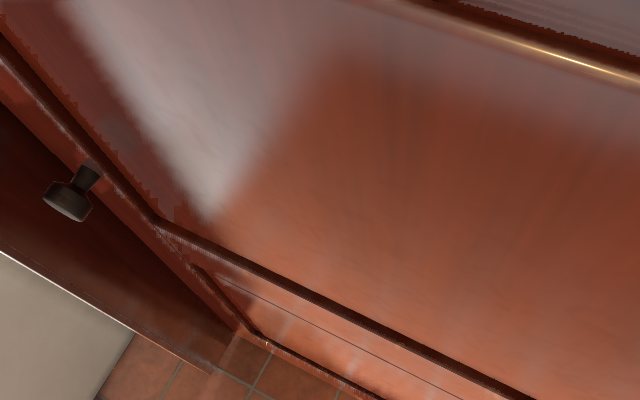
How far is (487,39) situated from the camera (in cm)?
20.1

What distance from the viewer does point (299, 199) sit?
0.428 m

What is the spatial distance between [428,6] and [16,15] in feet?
1.011

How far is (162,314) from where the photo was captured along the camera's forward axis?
44.67 inches

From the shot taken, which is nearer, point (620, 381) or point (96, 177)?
point (620, 381)

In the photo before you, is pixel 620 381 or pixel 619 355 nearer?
pixel 619 355

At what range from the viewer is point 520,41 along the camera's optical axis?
19.7 cm

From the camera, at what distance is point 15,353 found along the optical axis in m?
1.183

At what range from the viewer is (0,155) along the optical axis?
0.632 m

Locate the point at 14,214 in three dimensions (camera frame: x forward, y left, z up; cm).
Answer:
(68.4, 36.1, -1.7)

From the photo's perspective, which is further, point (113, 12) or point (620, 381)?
point (620, 381)

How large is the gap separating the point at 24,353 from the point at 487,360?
3.367 feet

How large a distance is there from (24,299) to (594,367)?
3.492ft

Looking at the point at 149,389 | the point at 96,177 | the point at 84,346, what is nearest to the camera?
the point at 96,177

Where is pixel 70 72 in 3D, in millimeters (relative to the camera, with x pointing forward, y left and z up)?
(434, 187, 95)

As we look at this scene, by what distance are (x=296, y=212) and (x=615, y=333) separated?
23.6 cm

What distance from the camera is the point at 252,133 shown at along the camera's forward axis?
36.6 centimetres

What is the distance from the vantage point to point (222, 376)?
153.4 centimetres

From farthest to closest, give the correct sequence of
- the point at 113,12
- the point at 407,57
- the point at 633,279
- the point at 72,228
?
1. the point at 72,228
2. the point at 113,12
3. the point at 633,279
4. the point at 407,57

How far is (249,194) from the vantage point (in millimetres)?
477

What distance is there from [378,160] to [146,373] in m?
1.424

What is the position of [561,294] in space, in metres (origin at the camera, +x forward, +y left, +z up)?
(0.348, -0.145, -0.057)

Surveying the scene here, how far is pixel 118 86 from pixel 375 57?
0.240 meters
